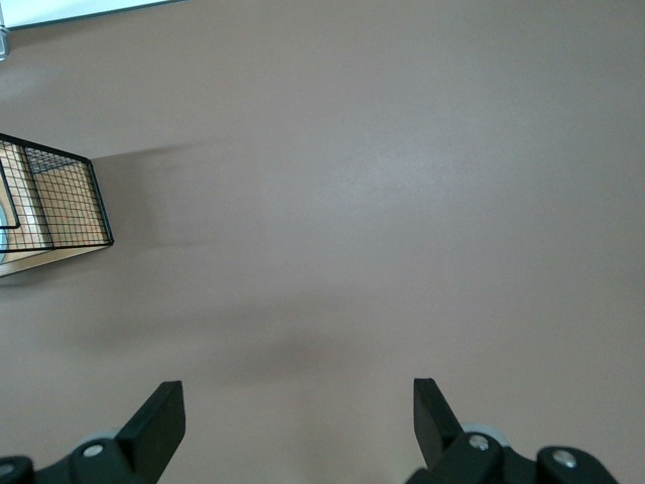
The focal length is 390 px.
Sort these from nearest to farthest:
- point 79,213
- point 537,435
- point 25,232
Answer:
point 25,232
point 79,213
point 537,435

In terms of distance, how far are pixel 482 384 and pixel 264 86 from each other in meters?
0.630

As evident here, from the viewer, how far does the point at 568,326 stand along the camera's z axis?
0.652m

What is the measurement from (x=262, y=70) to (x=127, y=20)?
0.826 feet

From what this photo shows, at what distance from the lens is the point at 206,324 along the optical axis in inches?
27.09

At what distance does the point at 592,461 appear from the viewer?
9.5 centimetres

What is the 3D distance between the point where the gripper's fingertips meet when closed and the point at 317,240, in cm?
50.8

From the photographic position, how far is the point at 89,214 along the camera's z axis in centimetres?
64.4

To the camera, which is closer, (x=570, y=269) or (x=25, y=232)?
(x=25, y=232)

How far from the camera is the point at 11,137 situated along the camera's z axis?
0.513 m

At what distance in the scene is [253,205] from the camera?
0.671 metres

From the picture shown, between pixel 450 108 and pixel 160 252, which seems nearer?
pixel 450 108

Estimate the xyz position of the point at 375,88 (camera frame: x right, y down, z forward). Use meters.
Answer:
(0.084, -0.258, 0.647)

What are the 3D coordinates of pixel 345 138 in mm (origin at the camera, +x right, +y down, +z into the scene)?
(34, -176, 655)

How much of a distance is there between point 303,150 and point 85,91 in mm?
400

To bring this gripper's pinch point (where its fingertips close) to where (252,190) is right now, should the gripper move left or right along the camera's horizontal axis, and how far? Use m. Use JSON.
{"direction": "left", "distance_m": 0.114}

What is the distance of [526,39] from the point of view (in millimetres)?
628

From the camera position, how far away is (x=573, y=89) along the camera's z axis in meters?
0.629

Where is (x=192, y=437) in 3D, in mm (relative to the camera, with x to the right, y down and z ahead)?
(-240, 351, 702)

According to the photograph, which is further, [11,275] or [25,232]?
[11,275]

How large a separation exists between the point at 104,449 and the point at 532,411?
0.736 meters

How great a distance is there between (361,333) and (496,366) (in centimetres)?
23.7

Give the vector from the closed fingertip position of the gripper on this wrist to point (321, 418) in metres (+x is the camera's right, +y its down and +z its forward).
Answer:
(0.005, 0.250, 0.522)

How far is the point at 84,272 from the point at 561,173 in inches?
33.17

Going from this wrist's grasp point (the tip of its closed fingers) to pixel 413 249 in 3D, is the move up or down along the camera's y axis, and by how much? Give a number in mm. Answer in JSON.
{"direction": "up", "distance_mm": 50}

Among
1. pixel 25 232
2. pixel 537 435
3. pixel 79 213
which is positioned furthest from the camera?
pixel 537 435

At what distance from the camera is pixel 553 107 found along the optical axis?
63.2cm
